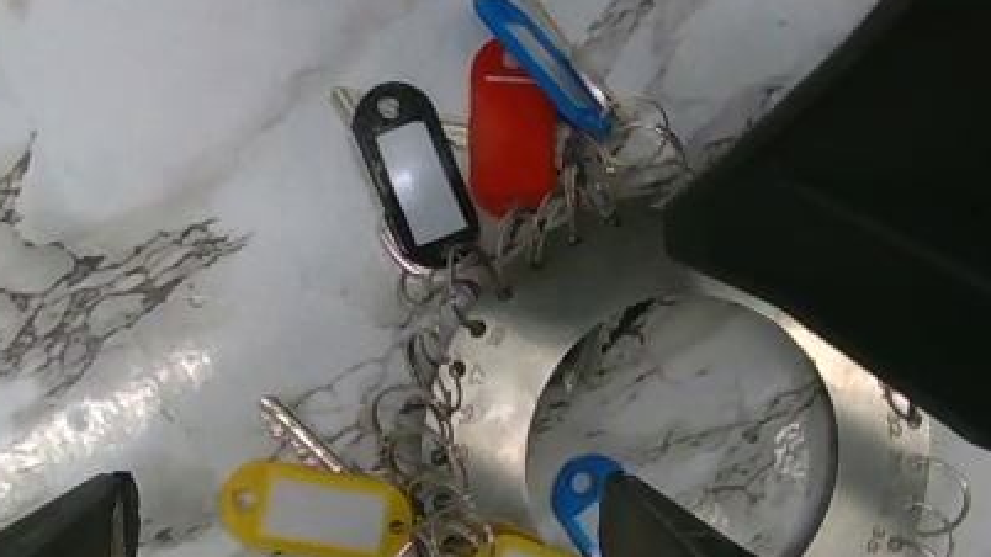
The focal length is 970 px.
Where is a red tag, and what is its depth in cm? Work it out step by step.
Position in the image: (511, 112)
Endpoints: (469, 128), (555, 128)
Span in the image = 555 - 469 = 86 px
True span ≈ 2.2 cm
Distance from the camera = focal length × true span / span in the image = 970 × 2.2 / 86 = 24.8 cm
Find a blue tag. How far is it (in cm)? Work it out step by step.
Position in the image: (578, 489)
Endpoints: (572, 542), (592, 455)
Span in the image = √((592 - 572)² + (542 - 455)²) = 89 px
True span ≈ 2.3 cm
Distance from the camera = focal length × true span / span in the image = 970 × 2.3 / 89 = 25.1 cm
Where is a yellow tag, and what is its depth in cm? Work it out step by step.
Position in the image: (282, 506)
Endpoints: (223, 497), (412, 528)
Span in the image = √((412 - 223)² + (528 - 497)²) = 192 px
True span ≈ 4.9 cm
Distance from the camera = focal length × true span / span in the image = 970 × 4.9 / 192 = 24.8 cm
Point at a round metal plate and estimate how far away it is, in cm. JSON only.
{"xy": [592, 279], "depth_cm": 24.6}
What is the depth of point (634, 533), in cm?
13.0
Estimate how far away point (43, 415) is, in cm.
24.2
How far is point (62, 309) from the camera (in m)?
0.242
